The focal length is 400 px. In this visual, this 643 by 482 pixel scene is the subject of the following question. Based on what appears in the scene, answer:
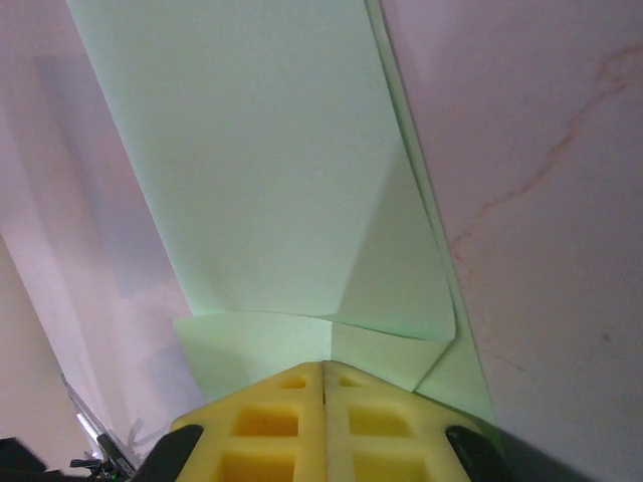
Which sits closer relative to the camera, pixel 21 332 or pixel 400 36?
pixel 400 36

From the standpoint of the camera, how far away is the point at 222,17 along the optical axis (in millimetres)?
78

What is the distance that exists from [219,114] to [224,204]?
0.072ft

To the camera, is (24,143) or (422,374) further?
(24,143)

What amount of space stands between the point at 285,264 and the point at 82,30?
10.8 cm

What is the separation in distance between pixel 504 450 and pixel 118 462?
1.640ft

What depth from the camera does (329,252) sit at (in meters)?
0.078

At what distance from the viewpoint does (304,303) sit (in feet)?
0.293

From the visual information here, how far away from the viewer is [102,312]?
0.830ft

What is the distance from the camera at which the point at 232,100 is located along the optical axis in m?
0.085

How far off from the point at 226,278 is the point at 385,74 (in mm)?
74

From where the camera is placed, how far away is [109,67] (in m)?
0.123

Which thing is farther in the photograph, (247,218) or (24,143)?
(24,143)

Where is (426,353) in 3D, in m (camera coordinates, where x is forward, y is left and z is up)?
(0.070, -0.019, -0.020)

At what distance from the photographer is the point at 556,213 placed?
48 mm

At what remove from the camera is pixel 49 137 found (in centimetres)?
19.9

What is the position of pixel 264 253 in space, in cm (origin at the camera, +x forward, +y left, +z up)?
(9.4, 1.3, -0.3)

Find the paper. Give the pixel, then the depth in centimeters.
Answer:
(251, 151), 8.6 centimeters
